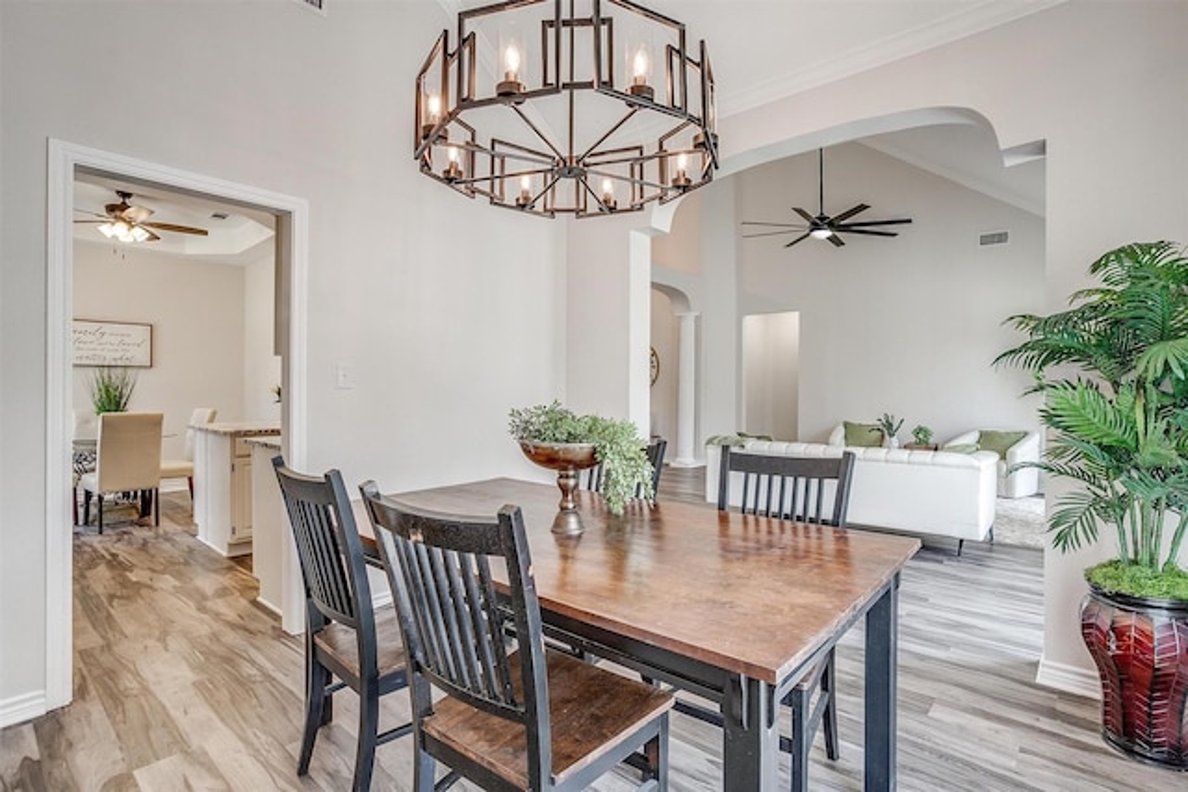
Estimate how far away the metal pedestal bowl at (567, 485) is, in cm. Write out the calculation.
Edges: (558, 443), (558, 536)
Real size ≈ 28.7 cm
Size in pixels = 536 − 443 = 93 px
Focal length ≈ 600 px
Distance = focal length × real size / size in pixels = 600 × 28.7 / 93 = 185.2 cm
